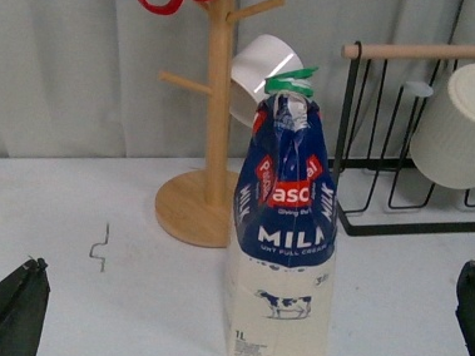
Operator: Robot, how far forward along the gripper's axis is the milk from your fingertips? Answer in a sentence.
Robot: Measured along the approach axis, the fingertips are short of the milk by 0.163m.
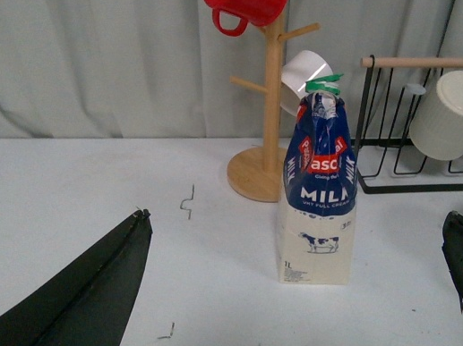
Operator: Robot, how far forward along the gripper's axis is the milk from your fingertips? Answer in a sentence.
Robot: Measured along the approach axis, the fingertips are short of the milk by 0.162m.
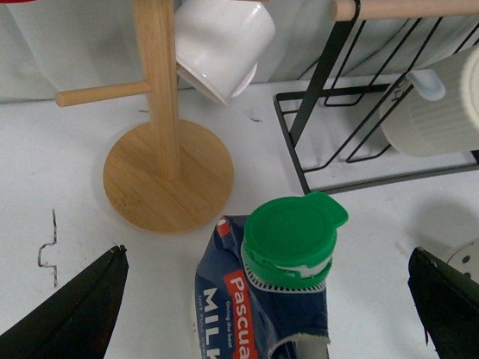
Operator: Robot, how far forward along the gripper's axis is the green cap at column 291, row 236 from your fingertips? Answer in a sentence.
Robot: Measured along the approach axis, the fingertips are short of the green cap at column 291, row 236 by 0.009m.
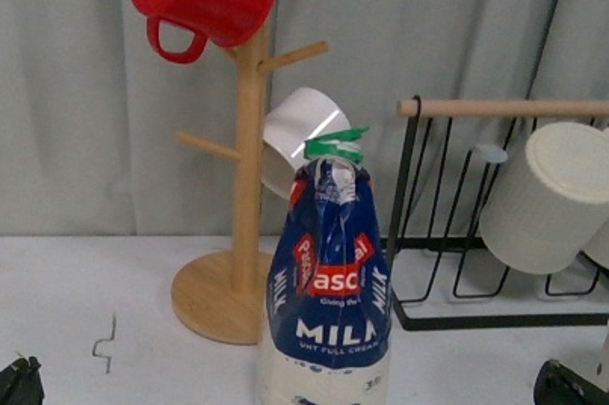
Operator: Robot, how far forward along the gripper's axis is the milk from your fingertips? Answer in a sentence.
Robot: Measured along the approach axis, the fingertips are short of the milk by 0.162m.
